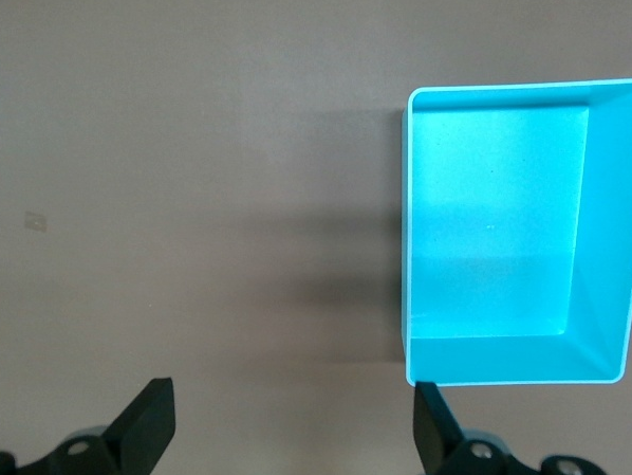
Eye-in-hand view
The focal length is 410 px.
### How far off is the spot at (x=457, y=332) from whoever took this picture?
~54.6 centimeters

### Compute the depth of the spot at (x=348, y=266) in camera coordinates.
~53.4 centimeters

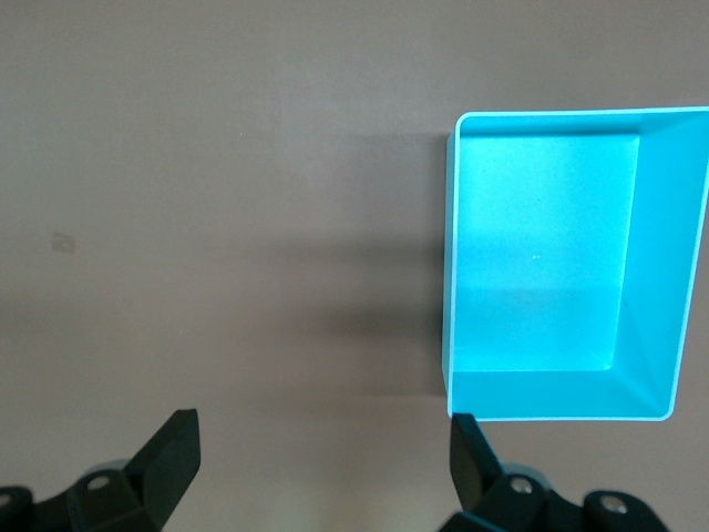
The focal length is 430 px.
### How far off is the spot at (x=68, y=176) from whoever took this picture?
~52.3 centimeters

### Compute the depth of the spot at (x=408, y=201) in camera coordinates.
~51.6 centimeters

